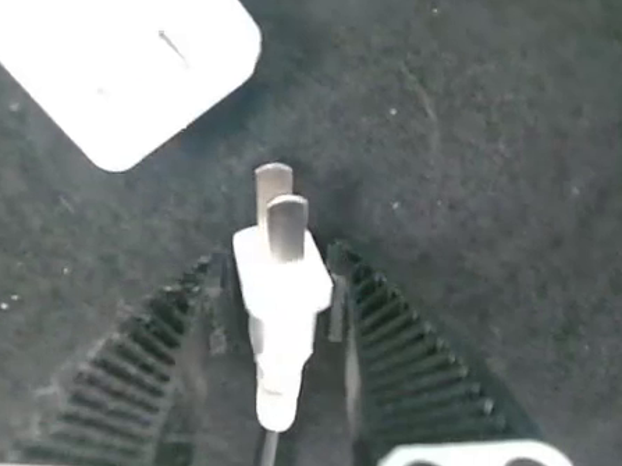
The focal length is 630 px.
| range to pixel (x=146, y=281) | 5 in. |
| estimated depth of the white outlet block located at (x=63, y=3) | 3 in. |
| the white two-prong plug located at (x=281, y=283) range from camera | 4 in. |
